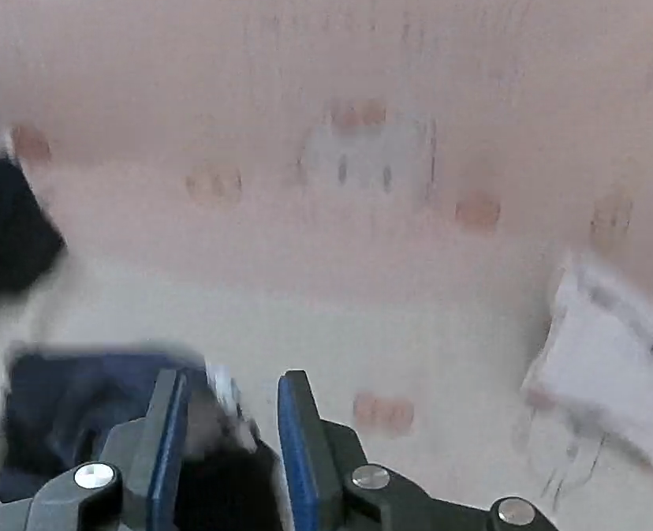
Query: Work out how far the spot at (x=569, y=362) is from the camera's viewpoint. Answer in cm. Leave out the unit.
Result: 42.1
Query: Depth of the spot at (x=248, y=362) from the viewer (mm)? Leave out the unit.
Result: 390
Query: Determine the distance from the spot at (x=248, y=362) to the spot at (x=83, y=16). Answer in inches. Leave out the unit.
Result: 17.8
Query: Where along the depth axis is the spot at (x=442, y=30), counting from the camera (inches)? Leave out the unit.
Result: 20.9
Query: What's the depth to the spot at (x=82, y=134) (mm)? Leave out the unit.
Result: 561
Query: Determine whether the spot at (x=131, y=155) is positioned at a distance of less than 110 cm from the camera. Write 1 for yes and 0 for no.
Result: 1
